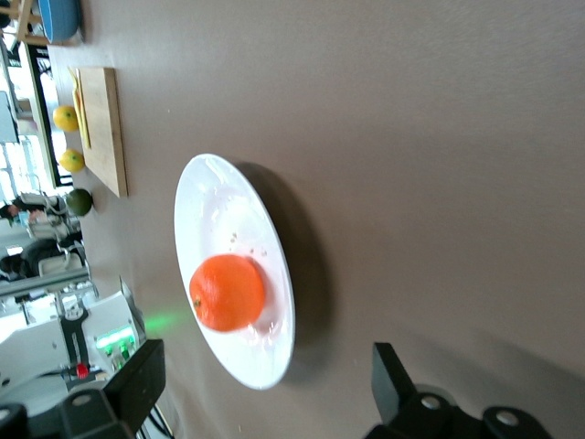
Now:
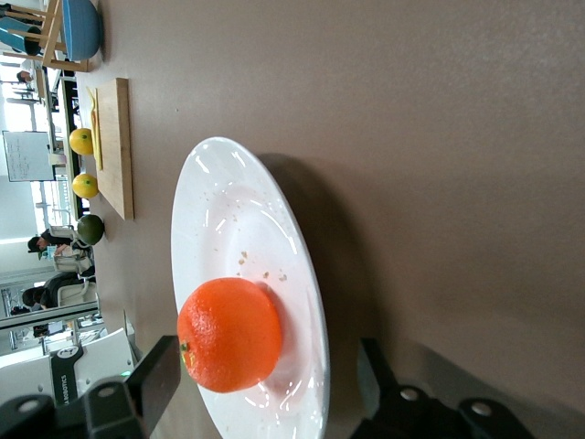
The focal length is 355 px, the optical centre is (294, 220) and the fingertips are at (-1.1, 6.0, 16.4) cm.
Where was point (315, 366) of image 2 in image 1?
[287, 314]
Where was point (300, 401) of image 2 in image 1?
[278, 337]
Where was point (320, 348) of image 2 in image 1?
[289, 303]
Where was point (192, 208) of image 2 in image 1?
[191, 199]
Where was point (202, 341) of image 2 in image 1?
[210, 299]
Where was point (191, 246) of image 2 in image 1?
[191, 228]
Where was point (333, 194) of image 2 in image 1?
[296, 198]
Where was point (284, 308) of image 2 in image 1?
[266, 275]
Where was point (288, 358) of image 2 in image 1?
[269, 308]
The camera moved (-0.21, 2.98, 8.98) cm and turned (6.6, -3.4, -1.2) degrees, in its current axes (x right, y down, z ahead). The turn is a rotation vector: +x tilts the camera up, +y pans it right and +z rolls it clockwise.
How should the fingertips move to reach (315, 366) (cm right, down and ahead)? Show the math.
Same point in image 1: (287, 314)
Lens distortion: small
Corrected for the turn = (287, 314) rotated by (-6.6, 3.4, 1.2) degrees = (306, 359)
Disparity in x = 306 - 315 = -9 px, too small to triangulate
Estimated depth ≈ 17.8 cm
Right of the camera = (x - centre x) * depth / focal length = (315 - 294) * 17.8 / 355 = 1.1 cm
Down from the camera = (y - centre y) * depth / focal length = (366 - 220) * 17.8 / 355 = 7.3 cm
From the fingertips = (right, down, depth) - fingertips = (1.1, 7.3, 17.8) - (-1.1, 6.0, 16.4) = (2.2, 1.3, 1.4) cm
Would the fingertips close on that exact spot? maybe
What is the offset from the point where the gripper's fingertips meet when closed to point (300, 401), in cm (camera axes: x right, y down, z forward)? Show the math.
Same point in image 1: (278, 337)
Lens distortion: small, but the parallax is too slight for a reliable depth
Estimated depth ≈ 20.3 cm
Right of the camera = (x - centre x) * depth / focal length = (300 - 294) * 20.3 / 355 = 0.3 cm
Down from the camera = (y - centre y) * depth / focal length = (401 - 220) * 20.3 / 355 = 10.4 cm
From the fingertips = (right, down, depth) - fingertips = (0.3, 10.4, 20.3) - (-1.1, 6.0, 16.4) = (1.4, 4.4, 3.9) cm
Would the fingertips close on that exact spot? no
